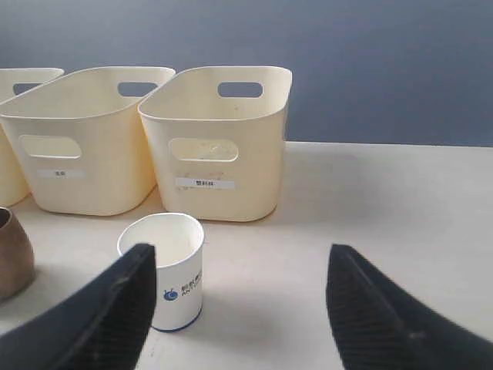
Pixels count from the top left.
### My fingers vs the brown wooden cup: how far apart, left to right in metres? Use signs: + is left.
+0.219

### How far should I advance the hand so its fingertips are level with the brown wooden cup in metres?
0.222

